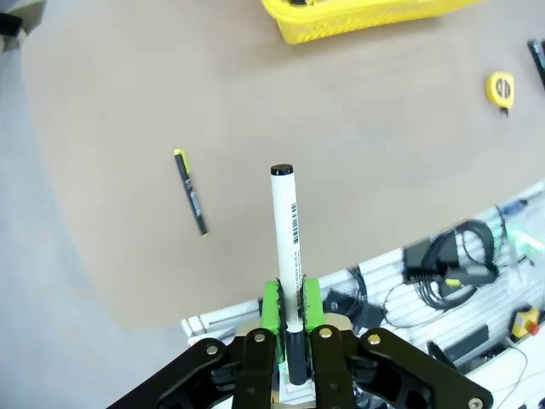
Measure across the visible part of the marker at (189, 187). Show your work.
Physical size: about 13.2 cm
Opposite edges: (177, 149), (205, 234)
Size in the image = sqrt((205 - 177)^2 + (234 - 149)^2) = 89 px
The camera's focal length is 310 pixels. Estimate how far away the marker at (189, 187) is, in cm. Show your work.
Depth = focal length * physical size / size in the image = 310 * 13.2 / 89 = 46.0 cm
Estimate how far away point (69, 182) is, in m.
0.436
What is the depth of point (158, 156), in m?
0.432
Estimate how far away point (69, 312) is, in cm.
134.5
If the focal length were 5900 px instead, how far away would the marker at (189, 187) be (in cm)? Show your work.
Depth = focal length * physical size / size in the image = 5900 * 13.2 / 89 = 875.1 cm
